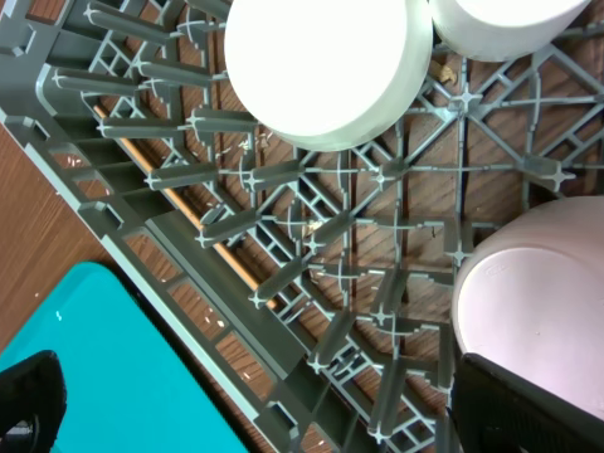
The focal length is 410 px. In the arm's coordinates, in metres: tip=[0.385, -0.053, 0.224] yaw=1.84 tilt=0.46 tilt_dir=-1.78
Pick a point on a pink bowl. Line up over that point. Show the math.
Pink bowl: at (558, 315)
Spot straight below the gripper: (384, 211)
Offset right in the image ~ 0.088 m
Offset up in the image ~ -0.022 m
Image right, in the arm's axes = (cos(yaw), sin(yaw)) = (cos(1.84), sin(1.84)) = (-0.266, 0.964)
Image up, in the arm's axes = (-sin(yaw), cos(yaw)) = (-0.964, -0.266)
Move = offset right * image right + offset up * image up = 0.088 * (-0.266, 0.964) + (-0.022) * (-0.964, -0.266) = (-0.002, 0.091) m
New position = tip + move = (0.385, -0.053) + (-0.002, 0.091) = (0.383, 0.038) m
Length of the move = sqrt((-0.002)**2 + 0.091**2) = 0.091 m
Lined up already (within 0.02 m)? 0.091 >= 0.02, so no
